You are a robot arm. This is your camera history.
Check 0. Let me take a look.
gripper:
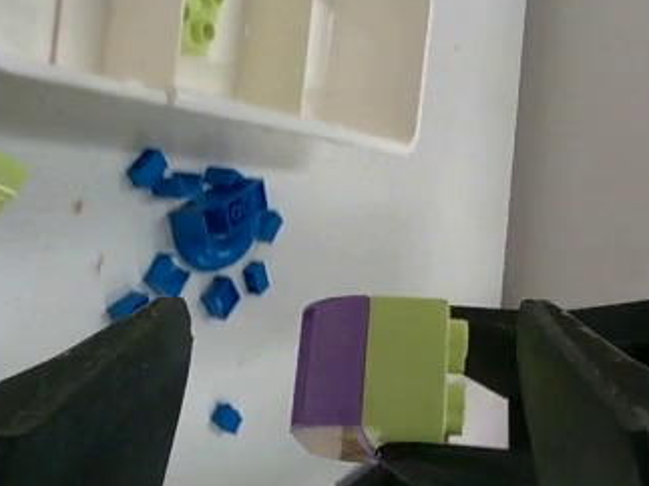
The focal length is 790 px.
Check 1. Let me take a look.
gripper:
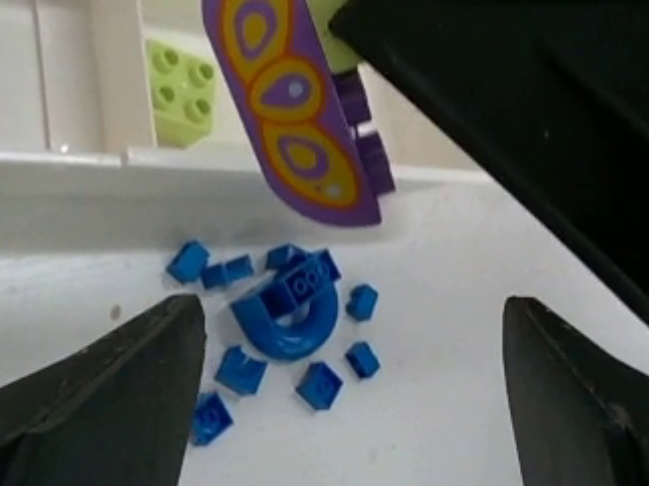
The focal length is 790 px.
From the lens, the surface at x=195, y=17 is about 35 centimetres away.
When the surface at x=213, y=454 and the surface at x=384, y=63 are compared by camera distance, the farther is the surface at x=213, y=454.
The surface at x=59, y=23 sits 32 centimetres from the camera.
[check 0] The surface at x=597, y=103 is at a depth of 78 centimetres.
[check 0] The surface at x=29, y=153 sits 29 centimetres from the camera.
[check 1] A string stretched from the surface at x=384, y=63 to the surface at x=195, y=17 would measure 23 centimetres.
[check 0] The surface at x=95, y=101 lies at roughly 32 centimetres from the camera.
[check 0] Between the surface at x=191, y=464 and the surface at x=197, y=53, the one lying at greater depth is the surface at x=191, y=464.
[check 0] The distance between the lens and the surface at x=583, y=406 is 10 centimetres.
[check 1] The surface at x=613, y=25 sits 14 centimetres from the camera.
